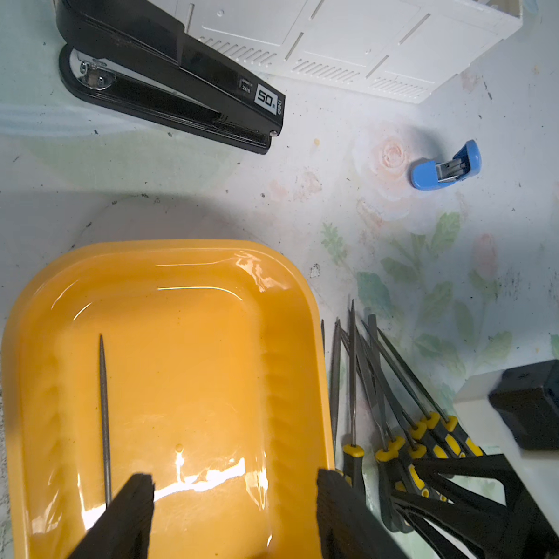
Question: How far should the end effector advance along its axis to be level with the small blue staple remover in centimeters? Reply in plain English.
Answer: The small blue staple remover lies ahead of the gripper tips, along the gripper axis, by 26.6 centimetres.

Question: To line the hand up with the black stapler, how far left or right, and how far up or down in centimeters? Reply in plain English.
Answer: For the TCP to aim directly at the black stapler, the required in-plane correction is 3.9 centimetres left and 11.6 centimetres up.

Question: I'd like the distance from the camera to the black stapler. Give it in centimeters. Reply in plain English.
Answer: The depth of the black stapler is 18.7 centimetres.

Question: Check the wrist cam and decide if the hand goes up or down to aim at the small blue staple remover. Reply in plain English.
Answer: In the gripper's camera frame, the direction toward the small blue staple remover is up.

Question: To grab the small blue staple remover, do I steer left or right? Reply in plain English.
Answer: Aligning the TCP with the small blue staple remover requires a shift to the right.

